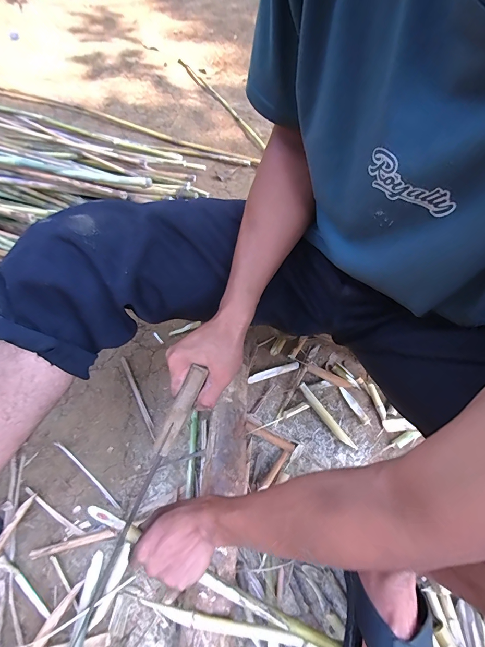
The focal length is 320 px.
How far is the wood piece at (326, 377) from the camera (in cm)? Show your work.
Endpoints: (305, 365), (350, 387)
Physical size ≈ 9.8 cm
Apparent size = √((350 − 305)² + (387 − 365)²) = 50 px
Depth = focal length × physical size ÷ apparent size = 320 × 9.8 ÷ 50 = 62.7 cm
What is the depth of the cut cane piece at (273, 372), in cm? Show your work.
Endpoints: (247, 380), (299, 364)
Physical size ≈ 10.6 cm
Apparent size = √((299 − 247)² + (380 − 364)²) = 54 px
Depth = focal length × physical size ÷ apparent size = 320 × 10.6 ÷ 54 = 62.8 cm
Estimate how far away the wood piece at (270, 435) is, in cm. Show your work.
Endpoints: (245, 424), (295, 448)
Physical size ≈ 9.5 cm
Apparent size = √((295 − 245)² + (448 − 424)²) = 55 px
Depth = focal length × physical size ÷ apparent size = 320 × 9.5 ÷ 55 = 55.3 cm
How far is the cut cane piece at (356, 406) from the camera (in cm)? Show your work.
Endpoints: (339, 387), (369, 424)
Physical size ≈ 8.8 cm
Apparent size = √((369 − 339)² + (424 − 387)²) = 48 px
Depth = focal length × physical size ÷ apparent size = 320 × 8.8 ÷ 48 = 58.7 cm
